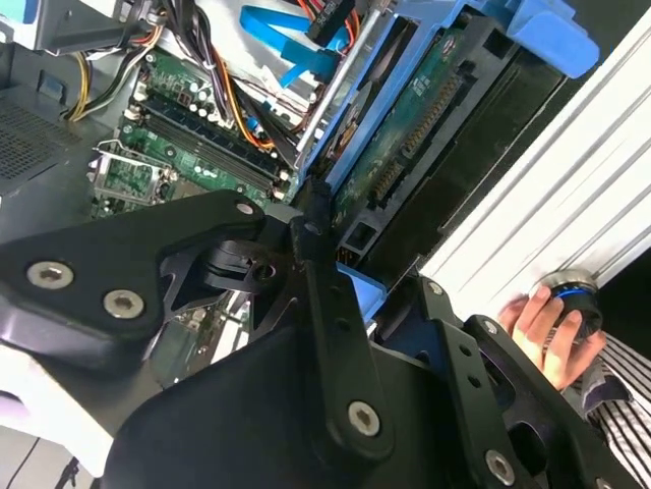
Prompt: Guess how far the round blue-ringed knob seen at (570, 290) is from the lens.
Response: 438 mm

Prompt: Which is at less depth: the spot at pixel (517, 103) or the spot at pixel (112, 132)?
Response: The spot at pixel (517, 103)

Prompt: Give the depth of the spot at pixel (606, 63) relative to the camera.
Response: 346 mm

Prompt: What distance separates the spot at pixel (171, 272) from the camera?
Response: 94 mm

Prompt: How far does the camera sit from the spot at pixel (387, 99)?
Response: 129 mm

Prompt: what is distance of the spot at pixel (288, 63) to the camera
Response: 357 mm

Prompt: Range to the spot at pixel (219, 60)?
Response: 295 mm

